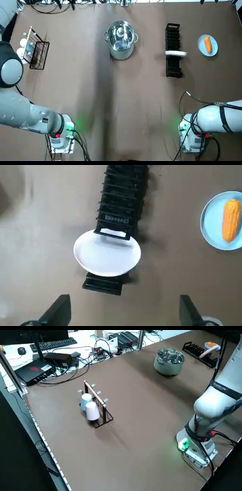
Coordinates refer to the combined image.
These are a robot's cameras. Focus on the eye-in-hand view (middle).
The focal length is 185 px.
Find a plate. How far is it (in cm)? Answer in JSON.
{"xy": [212, 224], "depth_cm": 58.9}
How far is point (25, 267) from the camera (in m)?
0.63
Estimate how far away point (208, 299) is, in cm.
63.6
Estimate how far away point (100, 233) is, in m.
0.54
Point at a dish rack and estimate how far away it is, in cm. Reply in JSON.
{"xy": [121, 198], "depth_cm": 54.7}
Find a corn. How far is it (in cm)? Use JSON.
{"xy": [231, 220], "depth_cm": 54.9}
